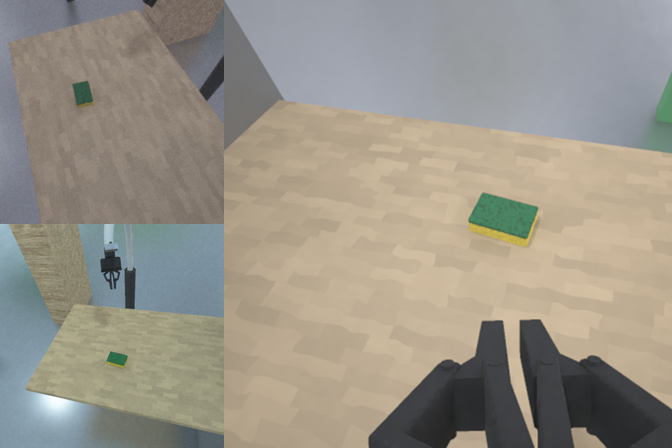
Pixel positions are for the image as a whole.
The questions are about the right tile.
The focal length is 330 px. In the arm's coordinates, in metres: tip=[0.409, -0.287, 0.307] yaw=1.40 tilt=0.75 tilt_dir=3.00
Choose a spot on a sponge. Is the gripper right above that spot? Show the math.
Sponge: at (503, 219)
Where the gripper would land if lowered straight down: (506, 410)
Error right in the image ≈ 0.008 m
Error up in the image ≈ 0.231 m
Image right, in the arm's axes = (cos(yaw), sin(yaw)) = (cos(1.40), sin(1.40)) = (0.170, 0.985)
Image up, in the arm's axes = (-sin(yaw), cos(yaw)) = (-0.985, 0.170)
Move = error right × image right + error up × image up = 0.008 × (0.170, 0.985) + 0.231 × (-0.985, 0.170) = (-0.226, 0.047) m
New position = tip + move = (0.409, -0.287) + (-0.226, 0.047) = (0.183, -0.240) m
Length of the move = √((-0.226)² + 0.047²) = 0.231 m
Lined up (within 0.02 m)? 0.231 ≥ 0.02, so no
